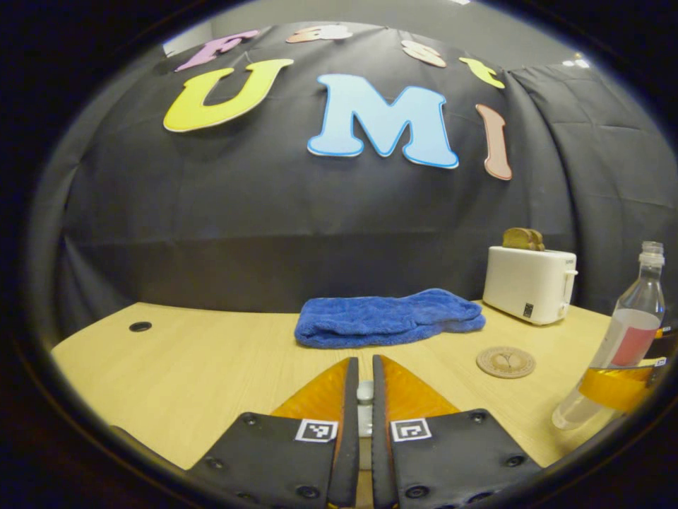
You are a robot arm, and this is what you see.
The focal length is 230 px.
> Please tell me the depth of the round coaster at pixel x=505, y=361 as seen from the camera. [metres] Round it.
0.23
> What distance is the black cloth wall at pixel x=250, y=213 from the camera at? [metres] Round it.
0.47
> What is the distance between the camera and the folded blue towel at pixel x=388, y=318? [metres] Round it.
0.40
> how far is the small white knob at pixel x=365, y=390 from the folded blue towel at pixel x=388, y=318 in real life
[metres] Round it.
0.34
> Estimate how far from the lens the small white knob at pixel x=365, y=390 is. [metres] Round it.
0.08
> Checking: how far is the surface at x=265, y=409 from my camera right now? [metres] Round it.
0.18
